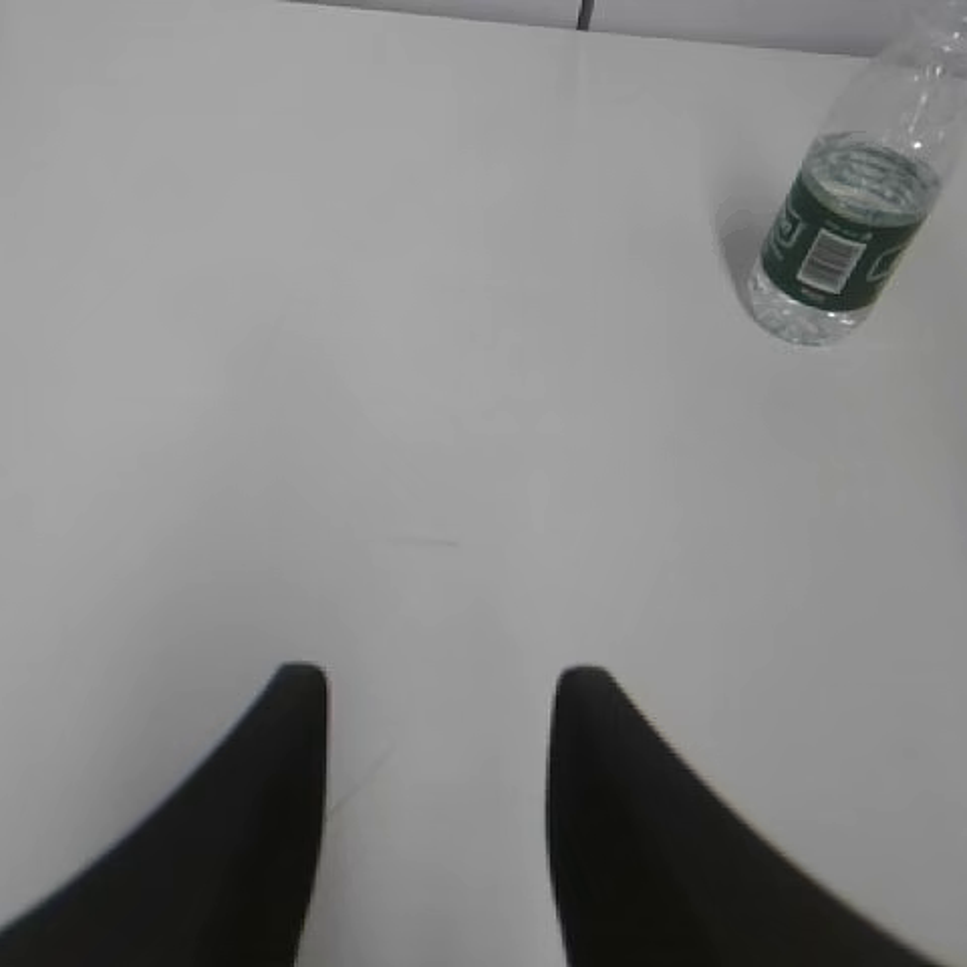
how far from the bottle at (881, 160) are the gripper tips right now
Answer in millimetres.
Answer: I'd put it at 390 mm.
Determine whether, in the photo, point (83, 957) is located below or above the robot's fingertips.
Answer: In the photo, point (83, 957) is below the robot's fingertips.
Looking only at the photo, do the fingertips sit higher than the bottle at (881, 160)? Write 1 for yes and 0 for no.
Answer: 0.
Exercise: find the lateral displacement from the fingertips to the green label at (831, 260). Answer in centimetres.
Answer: Just about 17.6 cm right.
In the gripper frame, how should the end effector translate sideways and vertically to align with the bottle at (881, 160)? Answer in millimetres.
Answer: The gripper should go 187 mm right and 35 mm up.
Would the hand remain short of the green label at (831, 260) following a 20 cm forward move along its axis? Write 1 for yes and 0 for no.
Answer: 1
